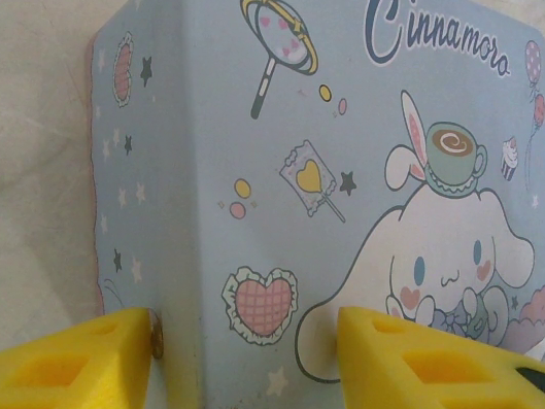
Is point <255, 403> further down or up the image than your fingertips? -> down
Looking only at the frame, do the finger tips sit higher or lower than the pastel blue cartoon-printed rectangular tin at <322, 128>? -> lower
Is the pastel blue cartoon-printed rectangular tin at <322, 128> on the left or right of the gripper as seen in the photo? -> right
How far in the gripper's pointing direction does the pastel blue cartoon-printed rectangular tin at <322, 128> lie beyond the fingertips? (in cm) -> 2.1
